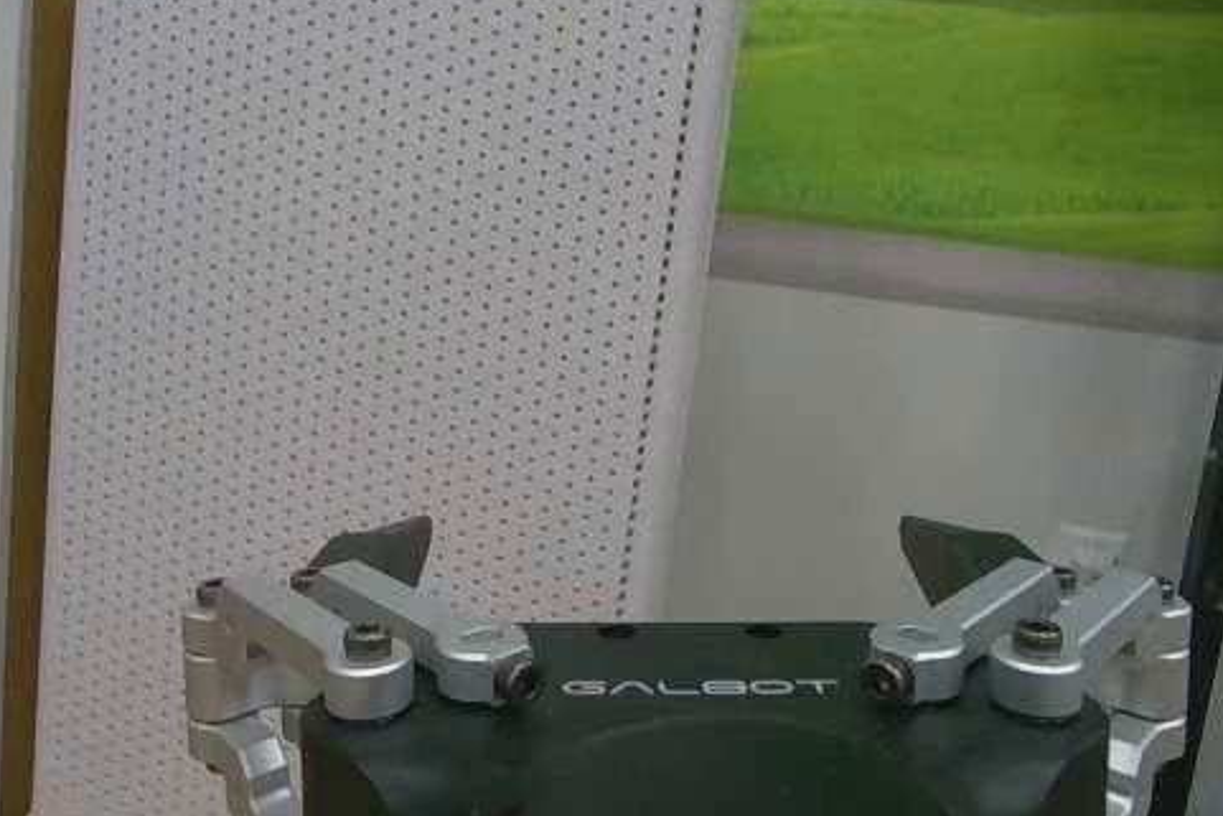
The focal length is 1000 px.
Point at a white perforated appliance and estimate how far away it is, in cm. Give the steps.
Position in the image: (400, 82)
Opposite edges: (59, 350), (686, 383)
Size in pixels = √((686 - 59)² + (383 - 350)²) = 628 px
True size ≈ 54.7 cm
Depth = focal length · true size / size in pixels = 1000 · 54.7 / 628 = 87.1 cm
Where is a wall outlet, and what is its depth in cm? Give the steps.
Position in the image: (1084, 547)
Opposite edges: (1057, 546), (1122, 557)
Size in pixels = √((1122 - 1057)² + (557 - 546)²) = 66 px
True size ≈ 8.0 cm
Depth = focal length · true size / size in pixels = 1000 · 8.0 / 66 = 121.2 cm
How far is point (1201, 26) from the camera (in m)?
1.177
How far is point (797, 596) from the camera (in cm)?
133.5
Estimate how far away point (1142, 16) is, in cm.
118.5
